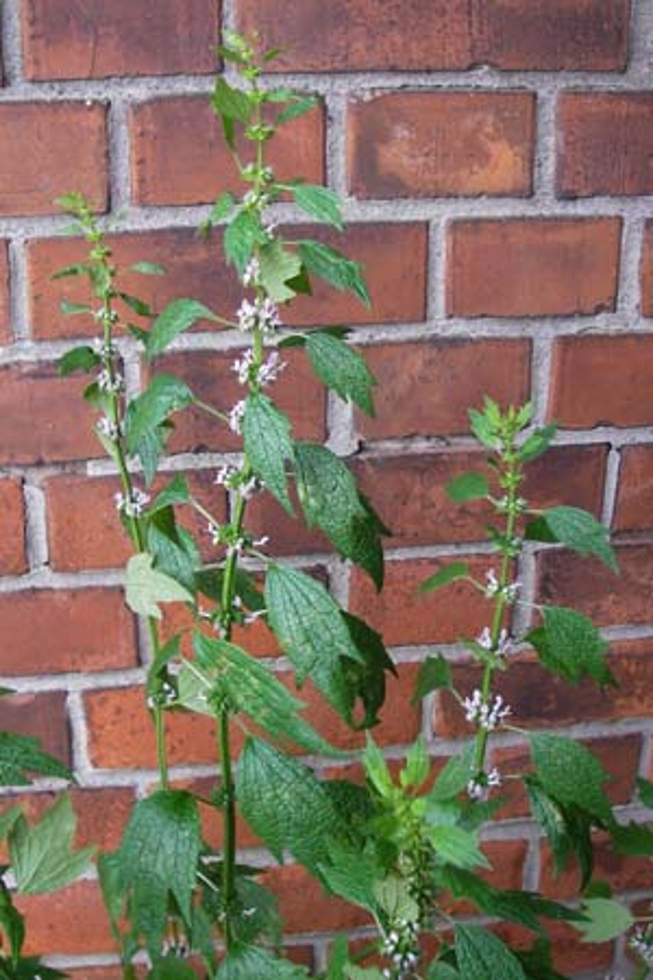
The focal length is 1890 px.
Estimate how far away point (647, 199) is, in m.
1.237
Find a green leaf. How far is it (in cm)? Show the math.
Location: (159, 861)
Opposite edges: (151, 954), (168, 791)
Size in the image = sqrt((168 - 151)**2 + (954 - 791)**2) = 164 px
Real size ~ 8.6 cm
Distance from the camera = focal length * real size / size in the image = 1890 * 8.6 / 164 = 99.1 cm
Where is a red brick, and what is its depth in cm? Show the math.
Location: (218, 279)
Opposite edges: (31, 284), (423, 271)
Size in the image = sqrt((423 - 31)**2 + (284 - 271)**2) = 392 px
Real size ~ 25.3 cm
Distance from the camera = focal length * real size / size in the image = 1890 * 25.3 / 392 = 122.0 cm
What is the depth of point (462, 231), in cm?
122.5
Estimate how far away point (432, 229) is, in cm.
122.3
